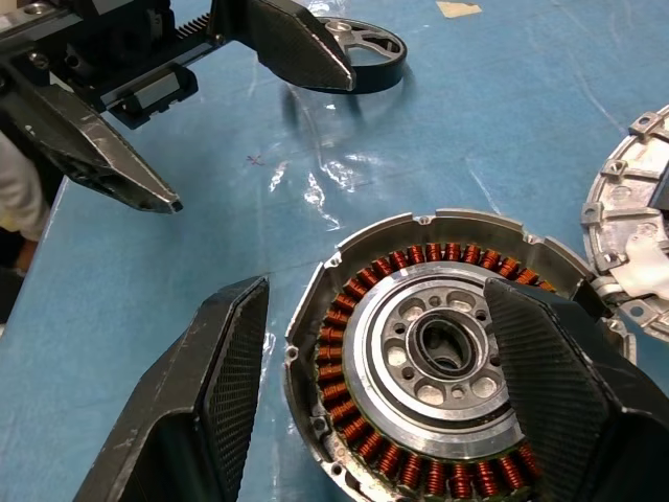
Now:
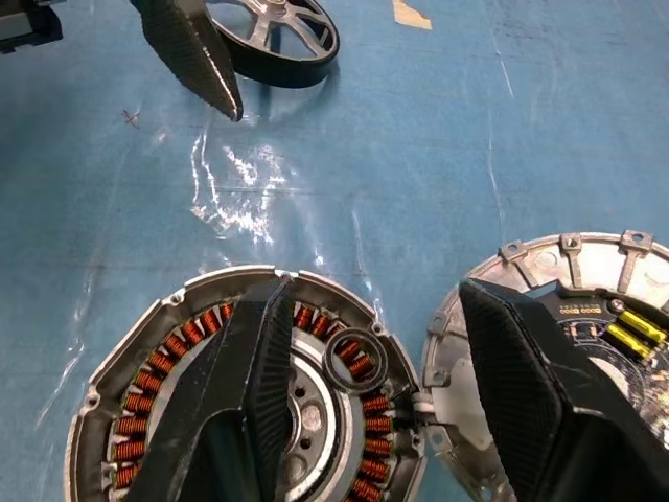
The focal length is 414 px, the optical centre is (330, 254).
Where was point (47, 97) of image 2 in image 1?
[190, 167]
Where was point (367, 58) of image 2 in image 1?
[432, 52]
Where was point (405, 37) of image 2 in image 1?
[460, 25]
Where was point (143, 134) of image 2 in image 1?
[268, 167]
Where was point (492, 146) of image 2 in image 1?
[585, 78]
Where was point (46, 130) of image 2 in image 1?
[196, 189]
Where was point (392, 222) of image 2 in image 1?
[511, 168]
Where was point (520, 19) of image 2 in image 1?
out of view
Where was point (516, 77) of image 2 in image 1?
[585, 15]
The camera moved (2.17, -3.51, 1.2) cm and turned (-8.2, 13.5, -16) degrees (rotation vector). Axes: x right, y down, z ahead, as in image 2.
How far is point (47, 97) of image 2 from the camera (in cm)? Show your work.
Same point in image 1: (190, 167)
Lens distortion: small
With the camera's turn undone = (190, 167) rotated by (8.2, -13.5, 16) degrees = (105, 32)
Disparity in y = 32 − 97 = -65 px
Pixels from centre = 32 − 254 = -222 px
Depth = (focal length × move down − pixels from centre × move ahead) / disparity = (414 × (-3.51) − (-222) × 1.2) / (-65) = (-1453.14 − (-266.4)) / (-65) = -1186.74 / (-65) = 18.3 cm
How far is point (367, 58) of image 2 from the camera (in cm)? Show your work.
Same point in image 1: (432, 52)
Lens distortion: small
With the camera's turn undone = (432, 52) rotated by (8.2, -13.5, 16) degrees = (399, 10)
Disparity in y = 10 − 58 = -48 px
Pixels from centre = 10 − 254 = -244 px
Depth = (focal length × move down − pixels from centre × move ahead) / disparity = (414 × (-3.51) − (-244) × 1.2) / (-48) = (-1453.14 − (-292.8)) / (-48) = -1160.34 / (-48) = 24.2 cm
